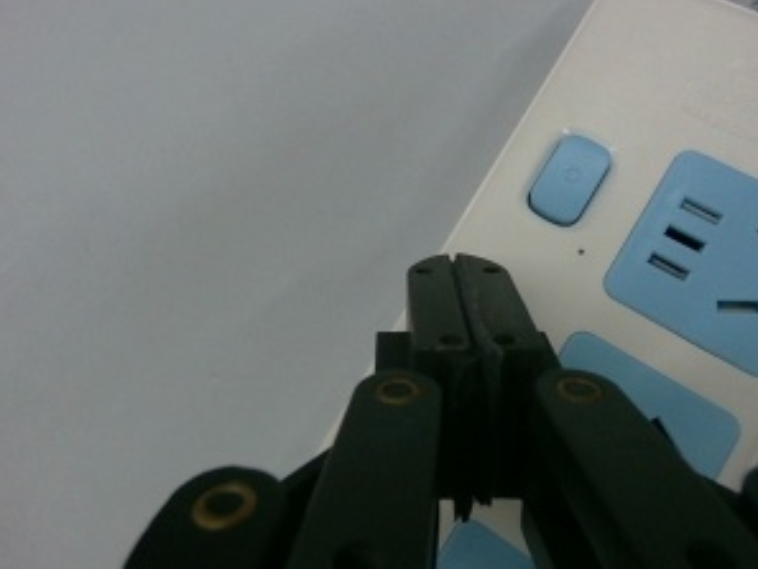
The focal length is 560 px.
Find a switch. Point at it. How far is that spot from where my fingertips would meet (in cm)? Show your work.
Where the fingertips would meet: pixel (455, 299), depth ≈ 11.4 cm
Switch: pixel (567, 179), depth ≈ 11.3 cm
Ahead = object depth - fingertip depth = 11.3 - 11.4 = -0.1 cm
Right of the fingertips ≈ 2.3 cm
Down from the fingertips ≈ -2.5 cm
Distance = √(ahead² + right² + down²) = √((-0.1)² + 2.3² + (-2.5)²) = 3.4 cm
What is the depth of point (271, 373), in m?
0.152
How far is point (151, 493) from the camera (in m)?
0.152
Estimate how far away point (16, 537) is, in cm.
15.8
